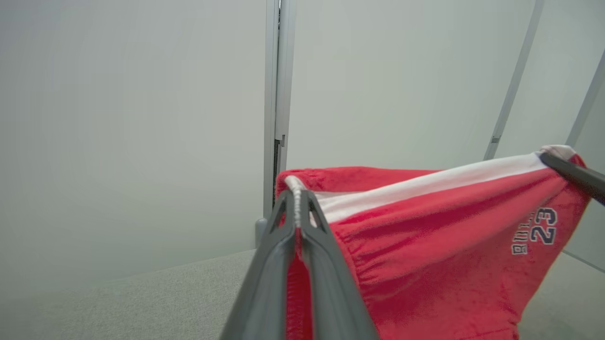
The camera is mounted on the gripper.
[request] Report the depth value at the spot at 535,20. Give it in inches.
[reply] 33.8 inches
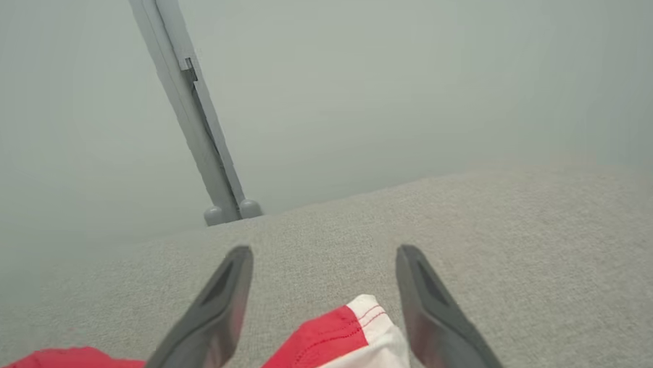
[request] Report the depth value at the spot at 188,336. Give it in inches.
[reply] 2.7 inches
